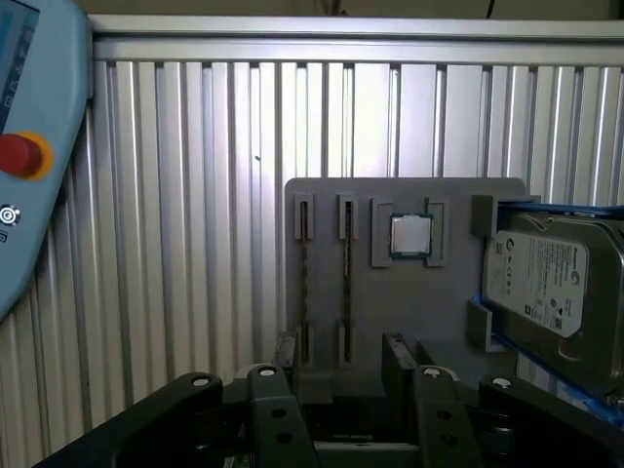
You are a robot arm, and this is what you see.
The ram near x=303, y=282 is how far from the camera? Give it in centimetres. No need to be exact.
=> I'd say 33 centimetres.
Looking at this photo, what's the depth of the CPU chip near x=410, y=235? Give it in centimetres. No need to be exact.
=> 32 centimetres from the camera.
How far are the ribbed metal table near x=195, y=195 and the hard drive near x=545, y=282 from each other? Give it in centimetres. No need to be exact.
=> The distance is about 28 centimetres.
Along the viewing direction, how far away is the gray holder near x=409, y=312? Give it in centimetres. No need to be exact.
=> About 34 centimetres from the camera.
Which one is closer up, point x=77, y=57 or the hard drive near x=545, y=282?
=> The hard drive near x=545, y=282.
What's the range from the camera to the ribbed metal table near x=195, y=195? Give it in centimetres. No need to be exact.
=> It's 33 centimetres away.
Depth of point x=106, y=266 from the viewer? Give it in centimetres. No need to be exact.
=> Maybe 34 centimetres.
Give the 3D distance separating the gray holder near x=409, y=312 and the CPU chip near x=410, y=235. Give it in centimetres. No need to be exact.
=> They're about 7 centimetres apart.
